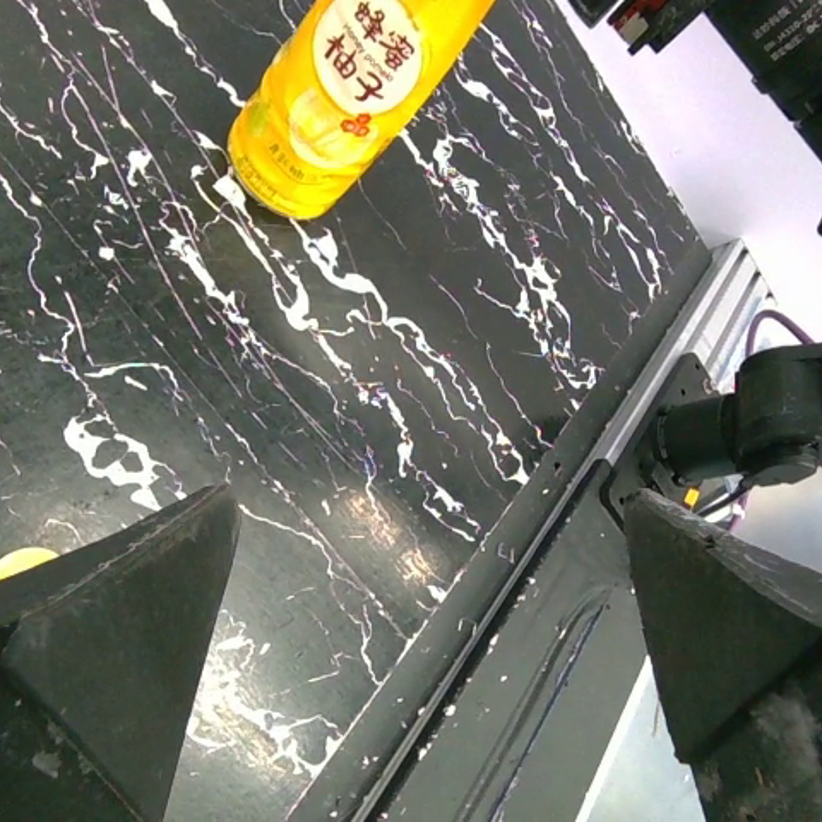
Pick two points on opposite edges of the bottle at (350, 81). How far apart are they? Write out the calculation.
True size ≈ 6.1 cm
Opposite edges: (291, 37), (405, 123)
Size in pixels = √((405 − 291)² + (123 − 37)²) = 143 px
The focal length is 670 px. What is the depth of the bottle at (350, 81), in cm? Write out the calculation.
Distance = focal length × true size / size in pixels = 670 × 6.1 / 143 = 28.6 cm
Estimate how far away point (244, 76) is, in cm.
38.9
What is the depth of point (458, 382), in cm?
43.9
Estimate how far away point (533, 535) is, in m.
0.454
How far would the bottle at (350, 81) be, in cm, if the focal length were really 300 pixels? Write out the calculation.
Distance = focal length × true size / size in pixels = 300 × 6.1 / 143 = 12.8 cm
